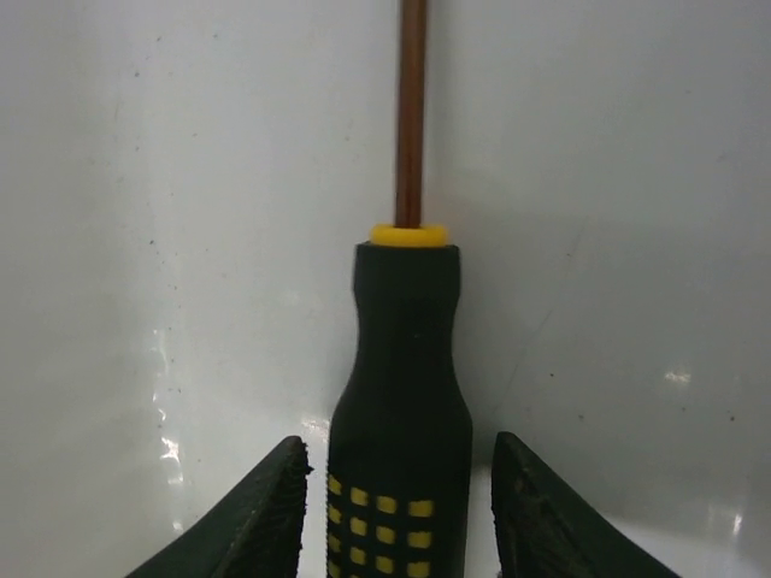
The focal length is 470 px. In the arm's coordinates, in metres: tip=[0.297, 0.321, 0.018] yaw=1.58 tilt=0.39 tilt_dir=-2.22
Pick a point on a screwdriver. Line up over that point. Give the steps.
Screwdriver: at (400, 428)
Going straight down, the gripper lands at: (400, 461)
Offset right in the picture ≈ 0.004 m
Offset up in the picture ≈ 0.014 m
Picture right, in the arm's axes = (cos(yaw), sin(yaw)) = (cos(1.58), sin(1.58)) = (-0.009, 1.000)
Picture up, in the arm's axes = (-sin(yaw), cos(yaw)) = (-1.000, -0.009)
Move = offset right · picture right + offset up · picture up = 0.004 · (-0.009, 1.000) + 0.014 · (-1.000, -0.009) = (-0.014, 0.004) m
New position = tip + move = (0.297, 0.321) + (-0.014, 0.004) = (0.283, 0.325) m
Distance to move = √((-0.014)² + 0.004²) = 0.015 m
Lined up before moving (within 0.02 m)? 0.015 < 0.02, so yes
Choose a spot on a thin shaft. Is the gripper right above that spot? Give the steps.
Thin shaft: at (407, 177)
Going straight down, the gripper lands at: (400, 461)
Offset right in the picture ≈ 0.000 m
Offset up in the picture ≈ 0.056 m
Picture right, in the arm's axes = (cos(yaw), sin(yaw)) = (cos(1.58), sin(1.58)) = (-0.009, 1.000)
Picture up, in the arm's axes = (-sin(yaw), cos(yaw)) = (-1.000, -0.009)
Move = offset right · picture right + offset up · picture up = 0.000 · (-0.009, 1.000) + 0.056 · (-1.000, -0.009) = (-0.056, -0.001) m
New position = tip + move = (0.297, 0.321) + (-0.056, -0.001) = (0.241, 0.320) m
Distance to move = √((-0.056)² + (-0.001)²) = 0.056 m
Lined up (within 0.02 m)? 0.056 ≥ 0.02, so no
